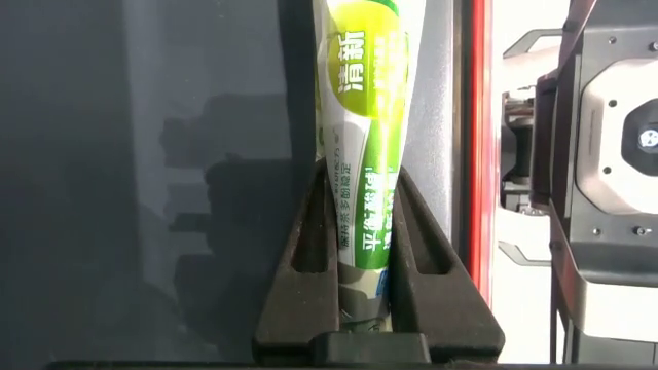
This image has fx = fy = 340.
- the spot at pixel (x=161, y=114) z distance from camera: 15.0 cm
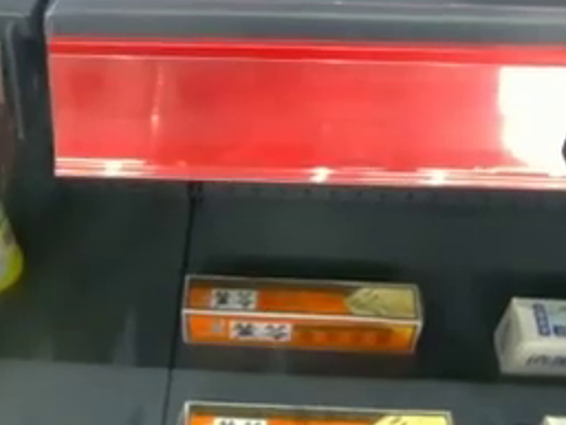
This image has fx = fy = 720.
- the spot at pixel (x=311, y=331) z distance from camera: 58.3 cm
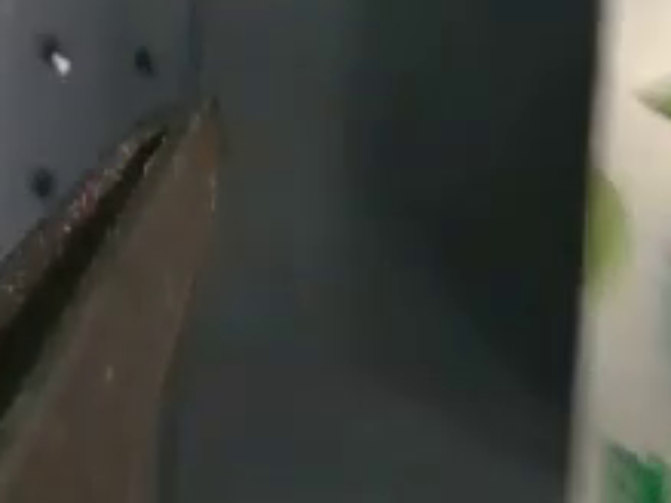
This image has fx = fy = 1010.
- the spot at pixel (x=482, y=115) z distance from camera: 18.3 cm
